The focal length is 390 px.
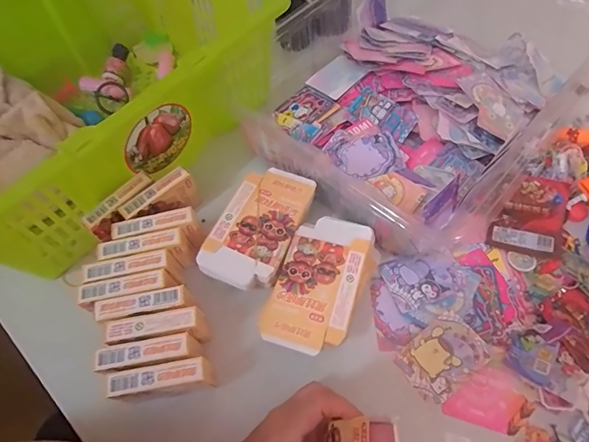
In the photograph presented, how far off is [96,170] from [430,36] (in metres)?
0.499

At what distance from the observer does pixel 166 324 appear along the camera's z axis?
380mm

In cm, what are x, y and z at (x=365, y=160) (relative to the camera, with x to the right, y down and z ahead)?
(8.9, -7.6, 49.5)

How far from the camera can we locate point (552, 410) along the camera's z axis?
1.252ft

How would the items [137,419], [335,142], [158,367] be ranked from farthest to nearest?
[335,142] > [137,419] > [158,367]

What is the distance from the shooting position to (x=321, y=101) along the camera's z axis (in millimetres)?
543

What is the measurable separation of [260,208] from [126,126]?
163 mm

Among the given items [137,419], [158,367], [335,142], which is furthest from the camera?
[335,142]

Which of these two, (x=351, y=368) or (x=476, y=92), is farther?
(x=476, y=92)

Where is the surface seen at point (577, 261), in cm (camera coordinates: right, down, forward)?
(32.5, 4.6, 45.2)

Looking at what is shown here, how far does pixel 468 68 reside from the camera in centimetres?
55.7

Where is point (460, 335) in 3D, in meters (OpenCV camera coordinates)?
(0.175, 0.120, 0.414)

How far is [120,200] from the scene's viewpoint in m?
0.455

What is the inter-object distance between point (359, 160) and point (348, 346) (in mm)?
224

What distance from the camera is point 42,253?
1.416 feet

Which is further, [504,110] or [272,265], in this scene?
[504,110]

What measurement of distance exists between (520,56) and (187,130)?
0.498m

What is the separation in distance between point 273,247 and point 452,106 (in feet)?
1.019

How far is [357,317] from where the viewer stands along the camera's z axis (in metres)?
0.440

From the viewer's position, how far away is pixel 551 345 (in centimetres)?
39.3

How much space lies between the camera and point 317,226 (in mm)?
452

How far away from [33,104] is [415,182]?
0.504m

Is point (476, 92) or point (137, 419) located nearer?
point (137, 419)
